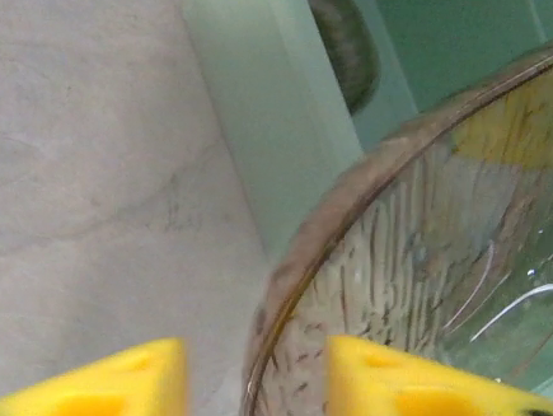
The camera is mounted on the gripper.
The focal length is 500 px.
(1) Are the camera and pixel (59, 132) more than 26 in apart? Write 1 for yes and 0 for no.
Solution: 0
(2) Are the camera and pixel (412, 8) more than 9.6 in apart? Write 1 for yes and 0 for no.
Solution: 1
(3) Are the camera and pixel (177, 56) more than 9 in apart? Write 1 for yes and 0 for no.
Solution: 1
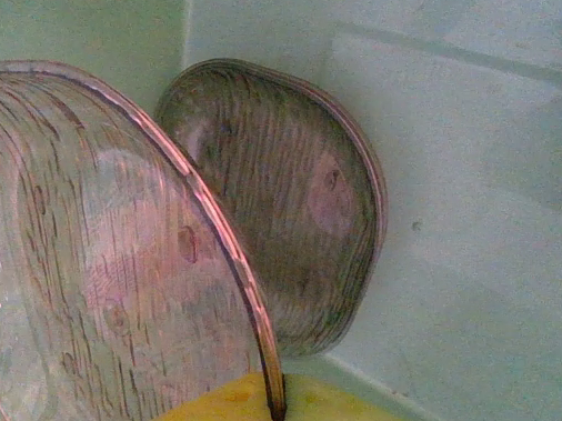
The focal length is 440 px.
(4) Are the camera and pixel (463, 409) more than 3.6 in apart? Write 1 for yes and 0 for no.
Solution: 1
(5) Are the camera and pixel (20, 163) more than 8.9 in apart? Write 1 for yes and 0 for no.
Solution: 0
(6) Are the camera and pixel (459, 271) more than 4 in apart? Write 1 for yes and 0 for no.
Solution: 1
